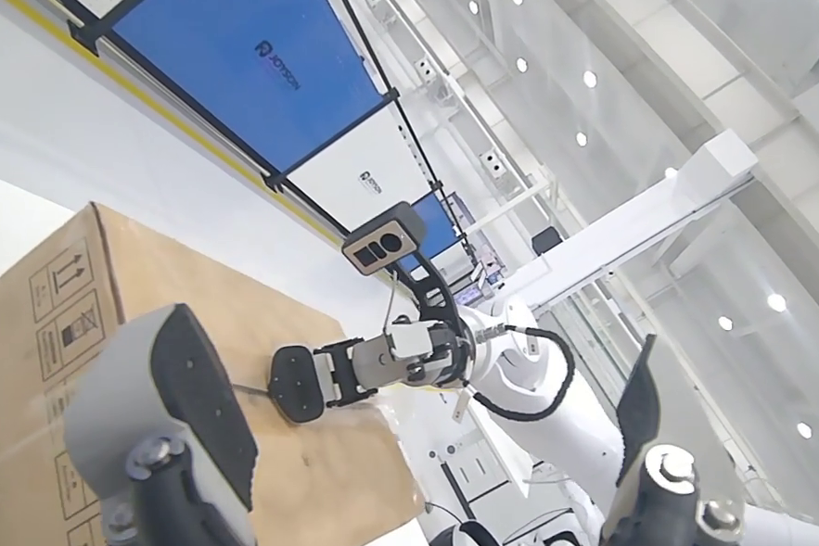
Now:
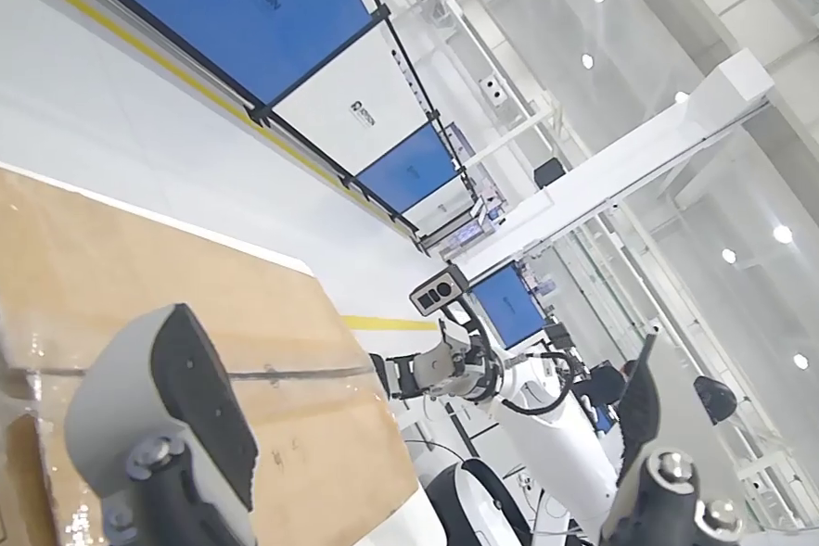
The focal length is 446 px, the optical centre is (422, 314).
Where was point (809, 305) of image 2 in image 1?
[806, 372]
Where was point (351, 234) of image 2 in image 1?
[355, 294]
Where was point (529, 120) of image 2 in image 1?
[526, 191]
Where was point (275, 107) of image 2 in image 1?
[290, 175]
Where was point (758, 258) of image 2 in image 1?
[754, 325]
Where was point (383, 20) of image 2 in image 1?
[392, 101]
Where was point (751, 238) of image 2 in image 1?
[746, 306]
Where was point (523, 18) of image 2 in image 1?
[520, 100]
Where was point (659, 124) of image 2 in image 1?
[651, 197]
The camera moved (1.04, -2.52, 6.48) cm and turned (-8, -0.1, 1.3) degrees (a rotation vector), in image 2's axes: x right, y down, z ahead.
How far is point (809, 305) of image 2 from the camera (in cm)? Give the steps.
Match in image 1: (806, 372)
Lens distortion: too large to triangulate
Depth ≈ 719.4 cm
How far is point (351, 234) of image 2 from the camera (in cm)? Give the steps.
Match in image 1: (355, 294)
Lens distortion: small
Without the rotation = (355, 294) rotated by (8, 0.1, -1.3) degrees = (354, 232)
Parallax in x = 354 − 351 = 3 px, too small to triangulate
Depth ≈ 378.0 cm
